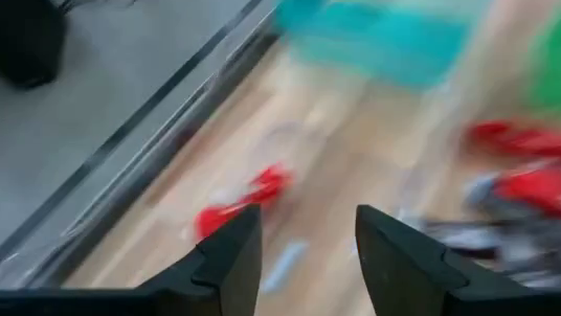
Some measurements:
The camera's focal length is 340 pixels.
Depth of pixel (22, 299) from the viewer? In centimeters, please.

3.5 cm.

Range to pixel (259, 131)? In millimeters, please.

333 mm.

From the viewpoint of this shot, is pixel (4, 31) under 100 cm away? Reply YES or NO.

NO.

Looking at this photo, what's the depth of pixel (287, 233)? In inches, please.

10.7 in.

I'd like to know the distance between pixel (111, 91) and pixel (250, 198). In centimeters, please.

178.5 cm.

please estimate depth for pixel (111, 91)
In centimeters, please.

177.9 cm.

